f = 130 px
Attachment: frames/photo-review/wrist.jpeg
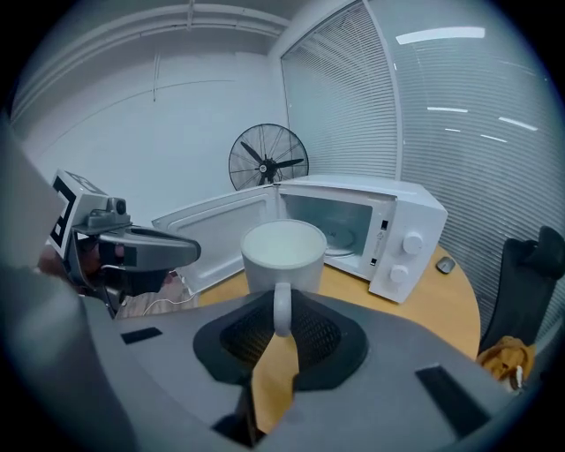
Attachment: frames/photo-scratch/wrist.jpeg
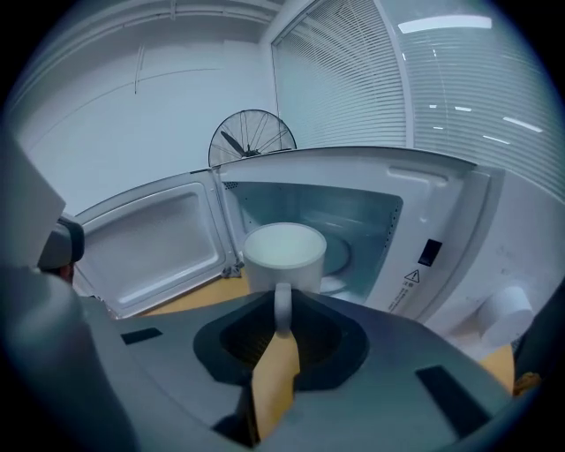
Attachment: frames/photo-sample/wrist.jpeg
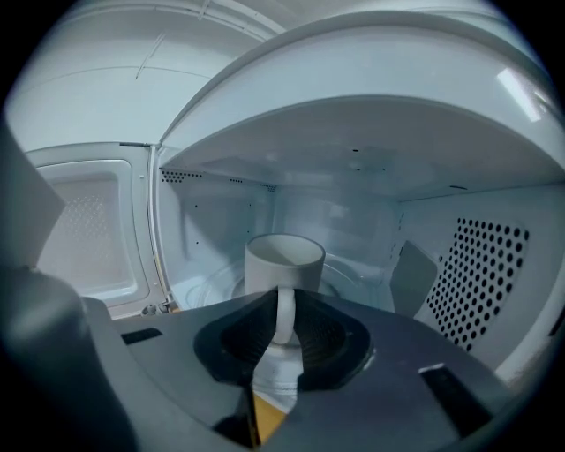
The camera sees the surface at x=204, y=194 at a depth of 7.5 inches.
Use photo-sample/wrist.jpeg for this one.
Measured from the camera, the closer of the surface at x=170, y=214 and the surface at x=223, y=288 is the surface at x=170, y=214.
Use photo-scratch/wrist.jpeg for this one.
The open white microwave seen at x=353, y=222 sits 14.2 inches from the camera.
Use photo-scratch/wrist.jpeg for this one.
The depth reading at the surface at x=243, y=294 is 10.5 inches.
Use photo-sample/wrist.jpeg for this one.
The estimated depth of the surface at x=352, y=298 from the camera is 7.5 inches.
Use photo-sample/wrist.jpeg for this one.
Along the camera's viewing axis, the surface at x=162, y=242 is 5.7 inches out.
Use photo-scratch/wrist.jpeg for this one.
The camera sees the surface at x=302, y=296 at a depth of 3.6 inches.
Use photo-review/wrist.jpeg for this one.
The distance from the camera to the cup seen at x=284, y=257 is 4.3 inches.
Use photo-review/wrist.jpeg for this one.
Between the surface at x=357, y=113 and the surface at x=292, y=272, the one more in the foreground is the surface at x=292, y=272.
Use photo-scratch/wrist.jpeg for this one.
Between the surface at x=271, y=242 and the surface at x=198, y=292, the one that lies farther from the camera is the surface at x=198, y=292.
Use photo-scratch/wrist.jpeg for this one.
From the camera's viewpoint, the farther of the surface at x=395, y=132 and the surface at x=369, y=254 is the surface at x=395, y=132.
